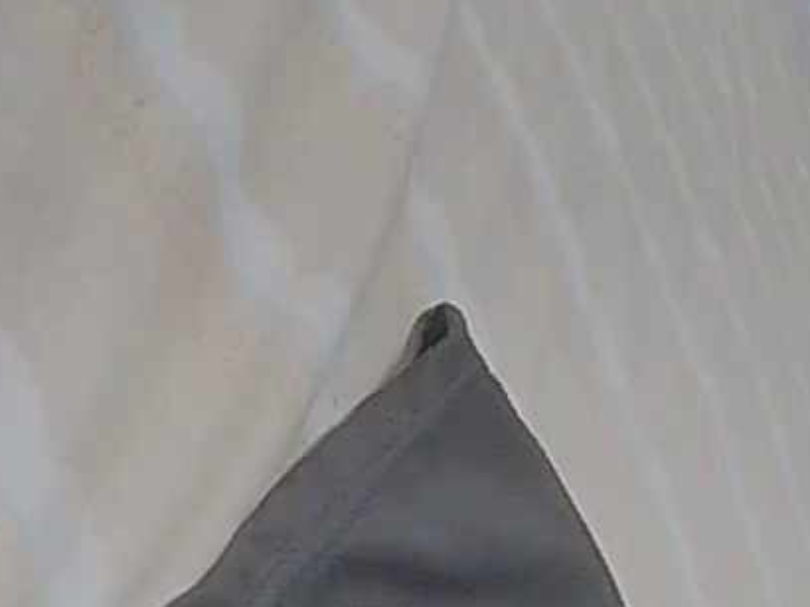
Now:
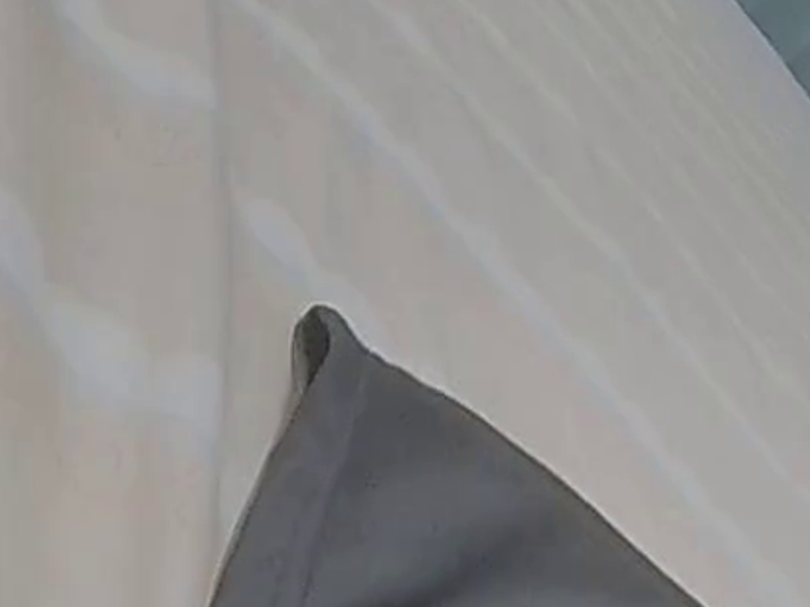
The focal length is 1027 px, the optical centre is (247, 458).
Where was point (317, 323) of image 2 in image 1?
[441, 317]
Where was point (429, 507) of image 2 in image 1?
[479, 508]
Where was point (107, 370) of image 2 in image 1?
[259, 266]
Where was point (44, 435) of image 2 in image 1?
[190, 290]
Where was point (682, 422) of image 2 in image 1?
[717, 565]
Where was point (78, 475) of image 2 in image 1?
[205, 334]
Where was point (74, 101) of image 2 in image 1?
[308, 49]
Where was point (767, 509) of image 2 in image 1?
out of view
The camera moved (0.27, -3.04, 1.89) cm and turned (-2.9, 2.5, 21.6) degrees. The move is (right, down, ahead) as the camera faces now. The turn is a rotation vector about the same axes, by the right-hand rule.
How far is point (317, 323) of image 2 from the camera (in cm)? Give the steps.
In image 1: (441, 317)
Lens distortion: small
Corrected for the turn = (441, 317) rotated by (2.9, -2.5, -21.6) degrees = (322, 212)
Disparity in y = 212 - 323 = -111 px
Pixels from centre = 212 - 458 = -246 px
Depth = (focal length * move down - pixels from centre * move ahead) / disparity = (1027 * (-3.04) - (-246) * 1.89) / (-111) = (-3122.08 - (-464.94)) / (-111) = -2657.14 / (-111) = 23.9 cm
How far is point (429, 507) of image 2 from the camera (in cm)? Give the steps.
In image 1: (479, 508)
Lens distortion: small
Corrected for the turn = (479, 508) rotated by (2.9, -2.5, -21.6) degrees = (426, 377)
Disparity in y = 377 - 507 = -130 px
Pixels from centre = 377 - 458 = -81 px
Depth = (focal length * move down - pixels from centre * move ahead) / disparity = (1027 * (-3.04) - (-81) * 1.89) / (-130) = (-3122.08 - (-153.09)) / (-130) = -2968.99 / (-130) = 22.8 cm
